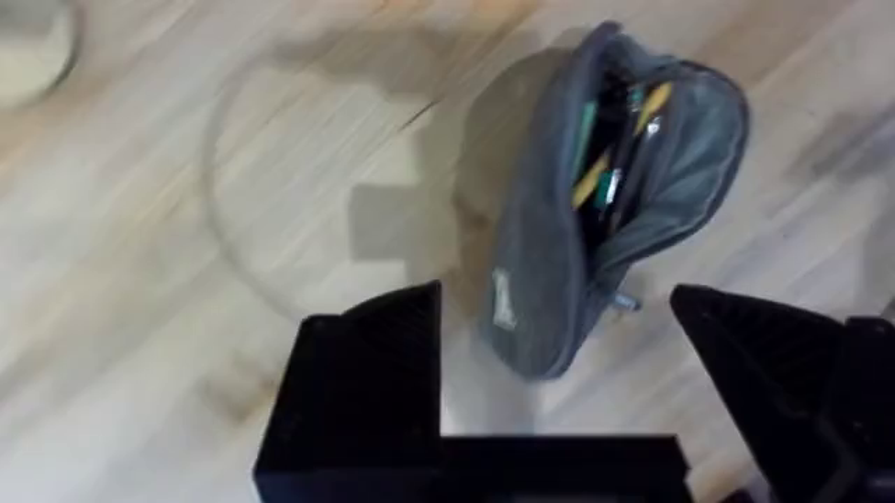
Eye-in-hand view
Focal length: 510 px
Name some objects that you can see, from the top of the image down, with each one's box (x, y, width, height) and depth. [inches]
- white round object: [0, 0, 76, 108]; 11.9 in
- gray pencil case: [478, 22, 272, 357]; 11.8 in
- green pen: [573, 101, 24, 79]; 12.1 in

